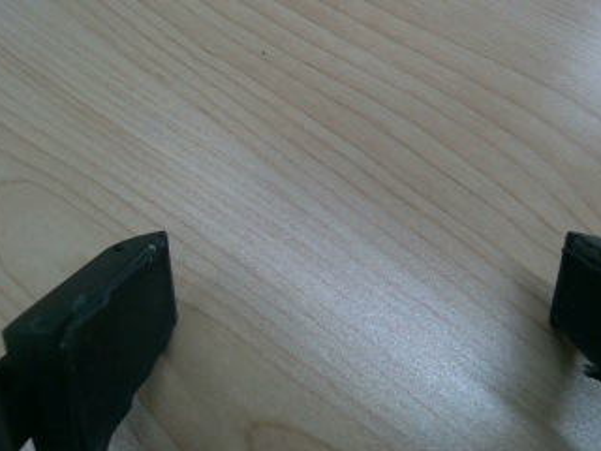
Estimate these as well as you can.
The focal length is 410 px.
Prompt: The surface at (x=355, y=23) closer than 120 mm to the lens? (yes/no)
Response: no

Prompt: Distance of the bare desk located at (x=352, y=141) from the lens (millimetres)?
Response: 122

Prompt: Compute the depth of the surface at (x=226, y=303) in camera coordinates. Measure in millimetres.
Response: 102

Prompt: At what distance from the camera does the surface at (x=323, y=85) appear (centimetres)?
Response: 13.3

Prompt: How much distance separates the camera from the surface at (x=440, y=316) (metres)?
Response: 0.097

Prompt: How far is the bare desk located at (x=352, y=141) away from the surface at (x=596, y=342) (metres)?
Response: 0.079

